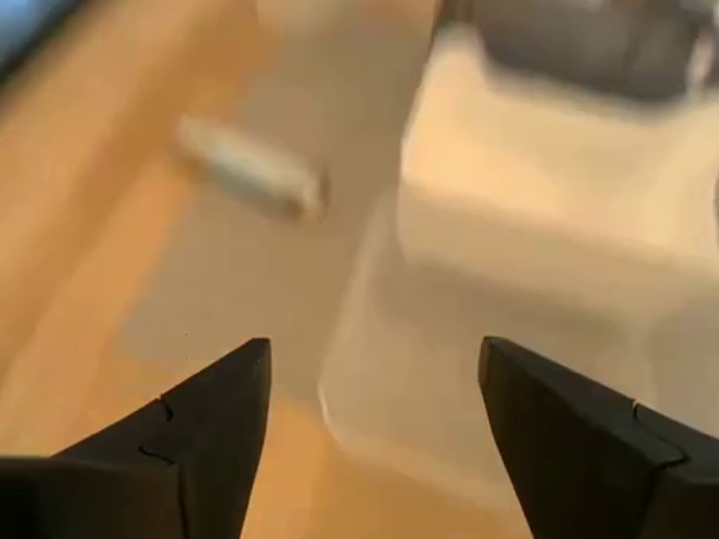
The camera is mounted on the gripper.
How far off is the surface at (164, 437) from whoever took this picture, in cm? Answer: 6cm.
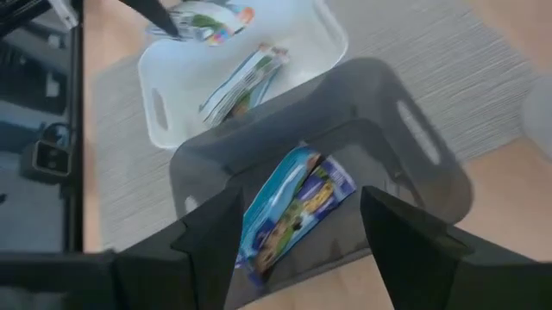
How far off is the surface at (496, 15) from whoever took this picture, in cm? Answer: 29cm.
